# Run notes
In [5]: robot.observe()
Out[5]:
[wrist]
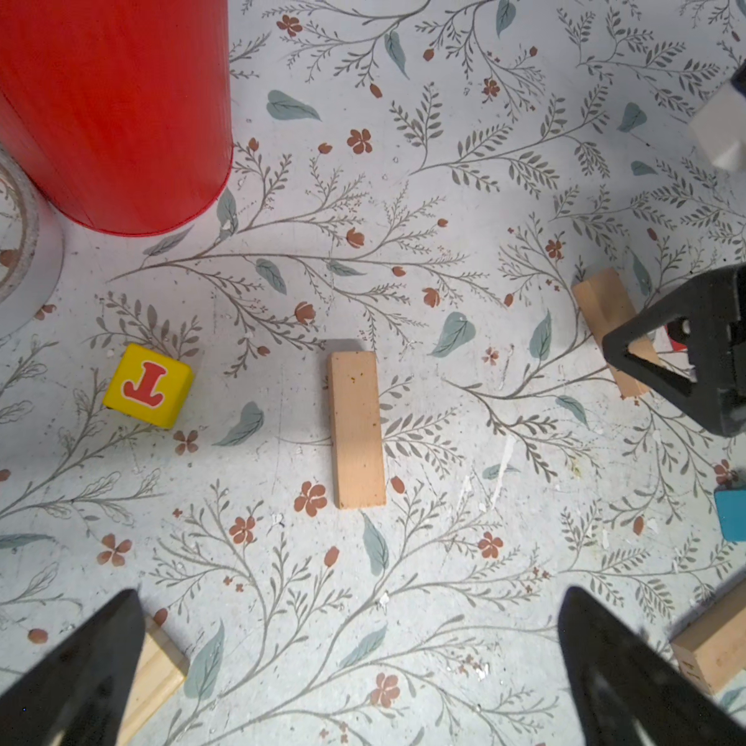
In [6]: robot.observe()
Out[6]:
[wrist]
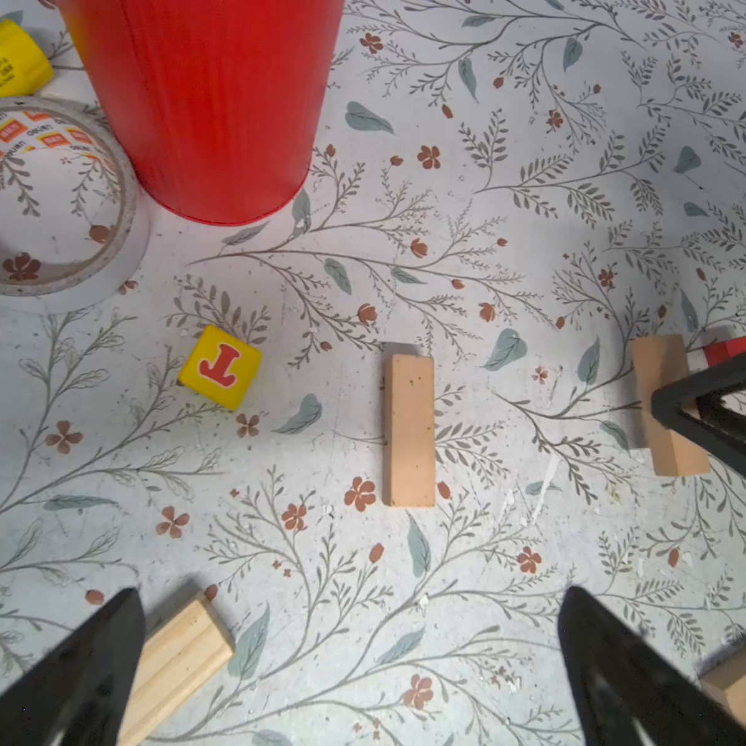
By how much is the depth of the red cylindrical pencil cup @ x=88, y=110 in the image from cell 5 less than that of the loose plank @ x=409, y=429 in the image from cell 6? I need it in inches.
3
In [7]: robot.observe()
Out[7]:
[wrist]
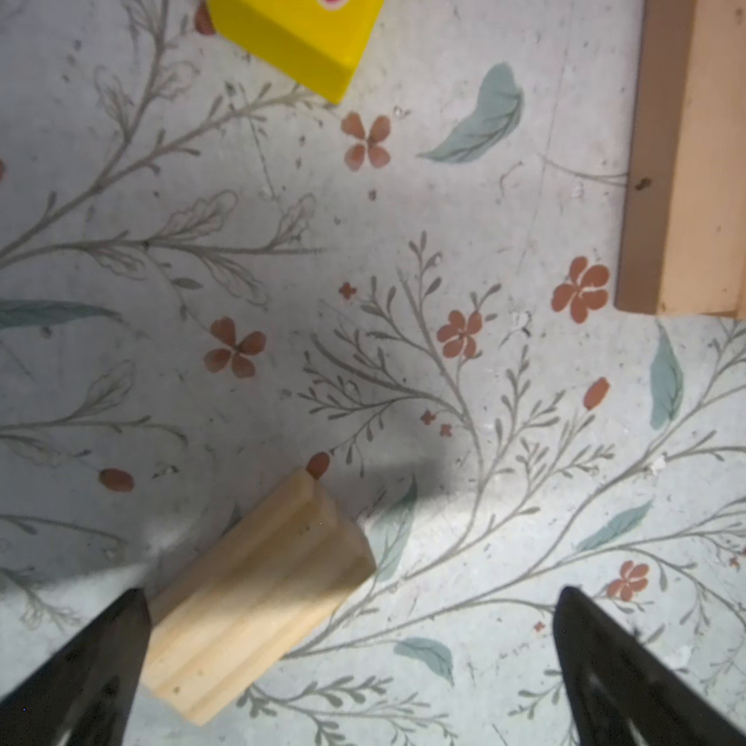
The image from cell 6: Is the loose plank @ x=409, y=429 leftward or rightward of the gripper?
right
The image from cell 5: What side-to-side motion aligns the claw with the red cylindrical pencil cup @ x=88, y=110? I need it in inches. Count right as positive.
-3
